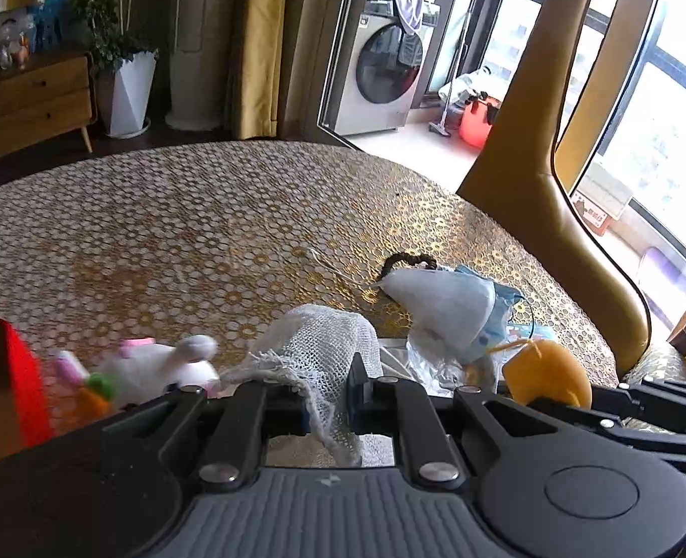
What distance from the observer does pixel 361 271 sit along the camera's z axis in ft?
1.521

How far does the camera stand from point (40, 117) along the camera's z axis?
3.402 ft

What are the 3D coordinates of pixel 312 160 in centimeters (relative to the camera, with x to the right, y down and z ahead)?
(-5.3, -20.6, 63.1)

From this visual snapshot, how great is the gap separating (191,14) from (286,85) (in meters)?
0.544

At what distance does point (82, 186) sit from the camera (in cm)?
46.2

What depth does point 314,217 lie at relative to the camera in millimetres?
519

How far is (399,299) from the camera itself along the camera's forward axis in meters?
0.414

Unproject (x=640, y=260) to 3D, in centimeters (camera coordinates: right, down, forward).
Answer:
(191.7, -10.7, 185.8)

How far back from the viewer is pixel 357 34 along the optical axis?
4.766ft

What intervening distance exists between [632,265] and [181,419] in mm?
2504

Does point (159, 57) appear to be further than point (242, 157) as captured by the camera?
Yes

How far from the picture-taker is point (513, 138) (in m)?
0.761

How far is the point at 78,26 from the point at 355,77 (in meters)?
1.355

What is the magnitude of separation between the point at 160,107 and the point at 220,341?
1747 millimetres

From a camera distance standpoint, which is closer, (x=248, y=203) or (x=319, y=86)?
(x=248, y=203)

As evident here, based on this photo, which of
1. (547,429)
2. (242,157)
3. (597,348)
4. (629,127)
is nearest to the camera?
(547,429)

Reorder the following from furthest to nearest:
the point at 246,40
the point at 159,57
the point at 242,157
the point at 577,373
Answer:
the point at 159,57, the point at 246,40, the point at 242,157, the point at 577,373

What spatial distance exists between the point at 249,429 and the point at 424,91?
248.3cm

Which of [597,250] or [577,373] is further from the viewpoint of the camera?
[597,250]

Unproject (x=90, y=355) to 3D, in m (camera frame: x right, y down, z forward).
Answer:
(-0.245, 0.076, 0.301)

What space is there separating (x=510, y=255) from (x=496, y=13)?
8.180ft

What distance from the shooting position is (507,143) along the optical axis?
778 mm

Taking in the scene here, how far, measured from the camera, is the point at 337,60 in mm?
1484
